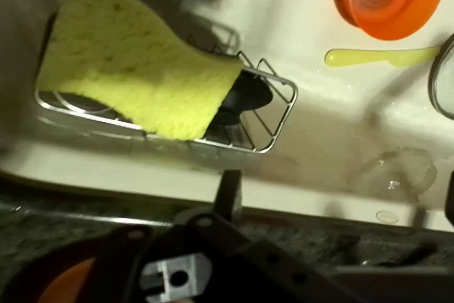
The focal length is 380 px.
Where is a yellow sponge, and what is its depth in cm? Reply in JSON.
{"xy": [118, 61], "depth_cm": 23.8}
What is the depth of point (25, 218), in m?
0.217
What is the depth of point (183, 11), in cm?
39.4
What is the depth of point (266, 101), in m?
0.330
